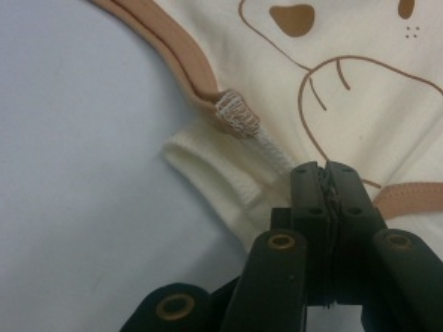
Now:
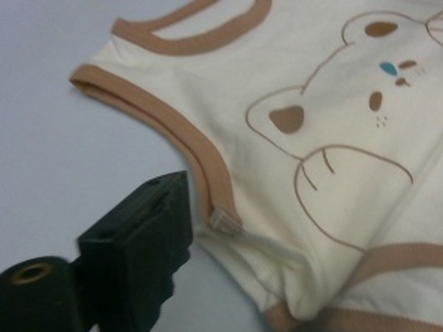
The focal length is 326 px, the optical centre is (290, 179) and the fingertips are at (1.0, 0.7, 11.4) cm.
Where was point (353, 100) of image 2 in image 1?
[378, 4]
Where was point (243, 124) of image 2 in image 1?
[235, 17]
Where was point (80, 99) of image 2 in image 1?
out of view
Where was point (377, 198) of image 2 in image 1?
[403, 123]
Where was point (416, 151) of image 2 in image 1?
out of view
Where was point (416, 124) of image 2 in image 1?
out of view
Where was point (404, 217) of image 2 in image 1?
[432, 151]
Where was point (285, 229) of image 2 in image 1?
[289, 152]
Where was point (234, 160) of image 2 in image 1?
[221, 62]
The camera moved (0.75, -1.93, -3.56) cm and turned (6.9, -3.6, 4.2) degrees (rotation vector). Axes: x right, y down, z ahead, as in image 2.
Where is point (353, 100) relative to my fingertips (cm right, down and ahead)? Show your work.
Same point in image 1: (378, 4)
Lens distortion: small
With the camera's turn undone = (378, 4) rotated by (-6.9, 3.6, -4.2) degrees = (384, 43)
Disparity in y = 43 − 100 = -57 px
Pixels from centre = 43 − 179 = -136 px
Depth = (focal length × move down − pixels from centre × move ahead) / disparity = (326 × (-1.93) − (-136) × (-3.56)) / (-57) = (-629.18 − 484.16) / (-57) = -1113.34 / (-57) = 19.5 cm
Right of the camera = (x − centre x) × depth / focal length = (353 − 290) × 19.5 / 326 = 3.8 cm
Down from the camera = (y − centre y) × depth / focal length = (100 − 179) × 19.5 / 326 = -4.7 cm
From the fingertips = (right, down, depth) − fingertips = (3.8, -4.7, 19.5) − (1.0, 0.7, 11.4) = (2.8, -5.4, 8.1) cm
Would the fingertips close on that exact spot? no
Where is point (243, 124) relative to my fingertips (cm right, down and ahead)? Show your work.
Same point in image 1: (235, 17)
Lens distortion: small
With the camera's turn undone = (235, 17) rotated by (-6.9, 3.6, -4.2) degrees = (248, 68)
Disparity in y = 68 − 124 = -56 px
Pixels from centre = 68 − 179 = -111 px
Depth = (focal length × move down − pixels from centre × move ahead) / disparity = (326 × (-1.93) − (-111) × (-3.56)) / (-56) = (-629.18 − 395.16) / (-56) = -1024.34 / (-56) = 18.3 cm
Right of the camera = (x − centre x) × depth / focal length = (243 − 290) × 18.3 / 326 = -2.6 cm
Down from the camera = (y − centre y) × depth / focal length = (124 − 179) × 18.3 / 326 = -3.1 cm
From the fingertips = (right, down, depth) − fingertips = (-2.6, -3.1, 18.3) − (1.0, 0.7, 11.4) = (-3.6, -3.8, 6.9) cm
Would the fingertips close on that exact spot? no
